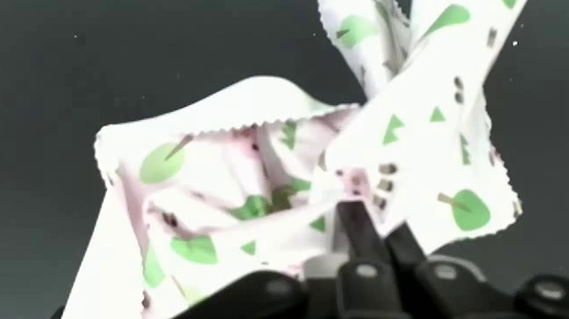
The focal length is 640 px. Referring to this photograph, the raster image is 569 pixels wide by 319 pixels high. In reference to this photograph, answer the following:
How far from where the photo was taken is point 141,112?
42.7 cm

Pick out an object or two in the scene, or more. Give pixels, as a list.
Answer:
- cloth [453,144]

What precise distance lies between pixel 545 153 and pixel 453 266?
306mm

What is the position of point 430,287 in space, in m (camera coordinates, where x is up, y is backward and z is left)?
(-0.025, -0.124, -0.028)

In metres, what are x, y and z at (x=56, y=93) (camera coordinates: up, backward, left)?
(0.045, -0.429, 0.155)

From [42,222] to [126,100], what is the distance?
0.413 ft

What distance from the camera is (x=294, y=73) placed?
0.40 m

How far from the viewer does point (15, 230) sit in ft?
1.57

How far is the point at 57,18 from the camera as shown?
40.9 centimetres

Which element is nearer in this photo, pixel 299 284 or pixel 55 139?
pixel 299 284

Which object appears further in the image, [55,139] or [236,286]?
[55,139]

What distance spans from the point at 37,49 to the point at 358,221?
0.33 meters

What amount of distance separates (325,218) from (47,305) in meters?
0.41

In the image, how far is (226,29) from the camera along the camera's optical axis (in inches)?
15.68

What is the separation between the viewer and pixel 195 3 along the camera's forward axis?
1.294ft

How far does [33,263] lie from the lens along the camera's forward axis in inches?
19.29

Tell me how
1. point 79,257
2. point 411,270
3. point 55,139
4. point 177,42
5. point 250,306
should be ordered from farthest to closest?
point 79,257 → point 55,139 → point 177,42 → point 411,270 → point 250,306

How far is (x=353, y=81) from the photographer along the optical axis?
1.321 feet
